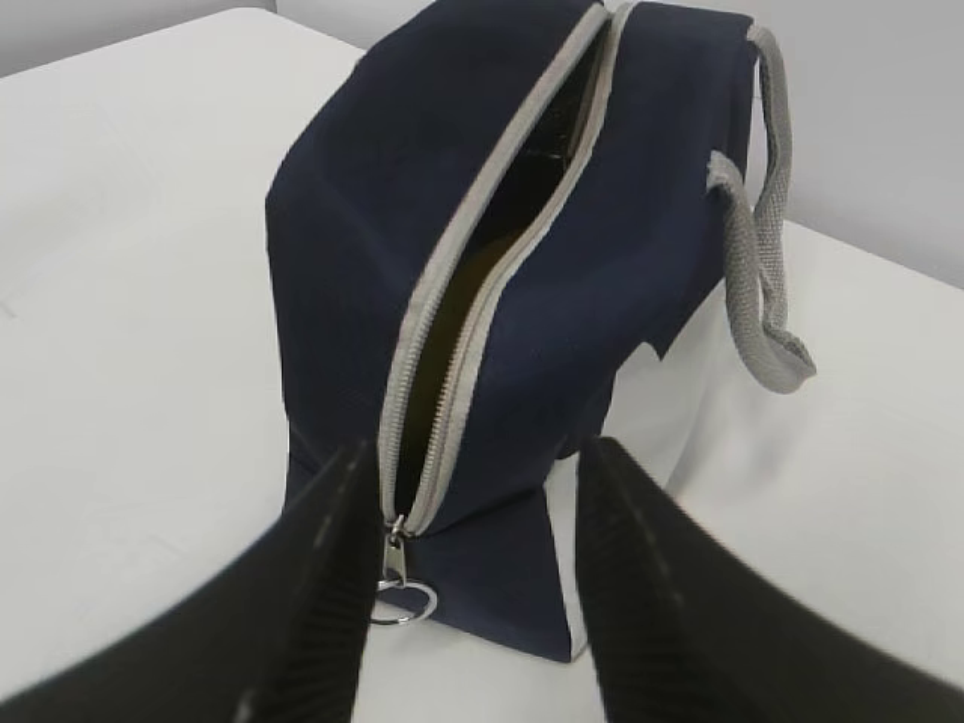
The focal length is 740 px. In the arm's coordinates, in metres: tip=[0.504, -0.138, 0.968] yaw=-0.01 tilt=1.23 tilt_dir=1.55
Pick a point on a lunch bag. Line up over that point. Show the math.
Lunch bag: at (603, 256)
Where the gripper would land: below the image
Offset right in the image ≈ 0.038 m
Offset up in the image ≈ 0.095 m
Image right, in the arm's axes = (cos(yaw), sin(yaw)) = (cos(-0.01), sin(-0.01)) = (1.000, -0.010)
Image up, in the arm's axes = (-sin(yaw), cos(yaw)) = (0.010, 1.000)
Move = offset right × image right + offset up × image up = 0.038 × (1.000, -0.010) + 0.095 × (0.010, 1.000) = (0.039, 0.095) m
Target = tip + move = (0.504, -0.138) + (0.039, 0.095) = (0.543, -0.043) m
Length of the move = √(0.039² + 0.095²) = 0.103 m
Lined up already (within 0.02 m)? 0.103 ≥ 0.02, so no
